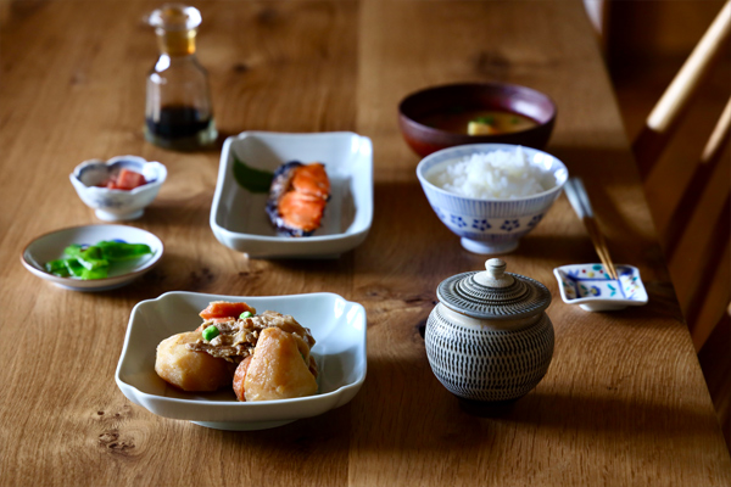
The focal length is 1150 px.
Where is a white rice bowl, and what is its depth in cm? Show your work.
Location: (492, 175)
Opposite edges: (427, 174), (554, 177)
Size in pixels = sqrt((554 - 427)**2 + (177 - 174)**2) = 127 px
Actual size ~ 10.1 cm
Distance from the camera = focal length * actual size / size in pixels = 1150 * 10.1 / 127 = 91.5 cm
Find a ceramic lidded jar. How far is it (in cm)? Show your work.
Location: (490, 334)
Opposite edges: (480, 399), (501, 259)
Size in pixels = sqrt((501 - 480)**2 + (399 - 259)**2) = 142 px
Actual size ~ 8.6 cm
Distance from the camera = focal length * actual size / size in pixels = 1150 * 8.6 / 142 = 69.6 cm
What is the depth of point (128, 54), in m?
1.358
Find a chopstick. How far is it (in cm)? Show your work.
Location: (589, 222)
Opposite edges: (569, 178), (615, 279)
Size in pixels = sqrt((615 - 569)**2 + (279 - 178)**2) = 111 px
Actual size ~ 9.4 cm
Distance from the camera = focal length * actual size / size in pixels = 1150 * 9.4 / 111 = 97.4 cm
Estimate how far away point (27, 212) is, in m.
0.980
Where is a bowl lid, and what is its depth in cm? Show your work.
Location: (494, 294)
Opposite edges: (436, 290), (550, 297)
Size in pixels = sqrt((550 - 436)**2 + (297 - 290)**2) = 114 px
Actual size ~ 6.8 cm
Distance from the camera = focal length * actual size / size in pixels = 1150 * 6.8 / 114 = 68.6 cm
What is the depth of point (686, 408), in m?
0.736
